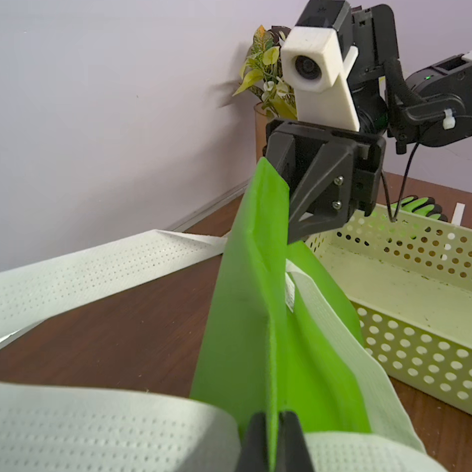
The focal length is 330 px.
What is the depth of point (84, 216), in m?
0.451
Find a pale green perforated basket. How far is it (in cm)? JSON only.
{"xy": [454, 292], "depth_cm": 47.0}
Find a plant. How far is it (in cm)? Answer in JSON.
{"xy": [261, 72], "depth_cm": 59.4}
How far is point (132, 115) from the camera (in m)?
0.474
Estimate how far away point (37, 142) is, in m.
0.379
